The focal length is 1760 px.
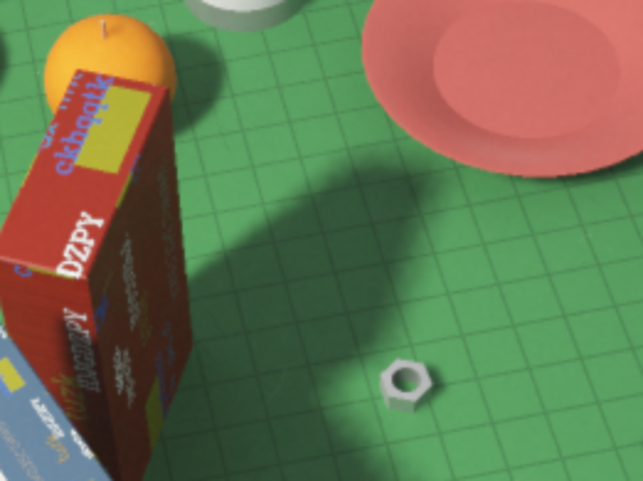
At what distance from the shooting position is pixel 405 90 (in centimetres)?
84.7

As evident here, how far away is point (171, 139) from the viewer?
658 mm

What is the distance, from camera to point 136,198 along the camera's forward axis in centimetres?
62.7

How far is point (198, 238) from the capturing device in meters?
0.809

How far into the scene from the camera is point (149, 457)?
2.409 ft

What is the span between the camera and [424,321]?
781 mm

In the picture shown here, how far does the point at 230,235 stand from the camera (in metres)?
0.810

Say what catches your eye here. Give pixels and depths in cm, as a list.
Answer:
- nut [412,376]: 75.8 cm
